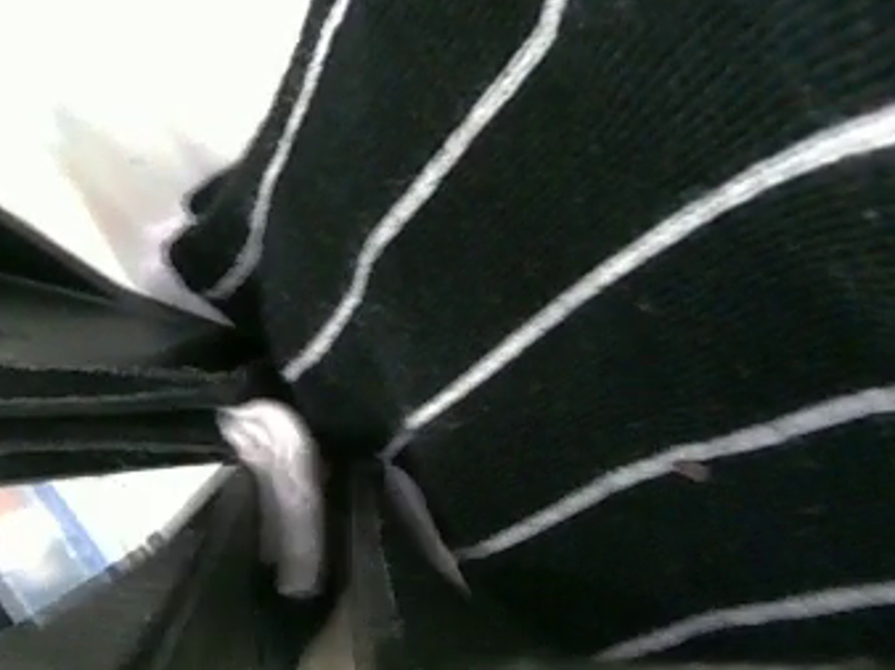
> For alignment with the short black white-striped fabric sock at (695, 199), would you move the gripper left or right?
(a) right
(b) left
(a) right
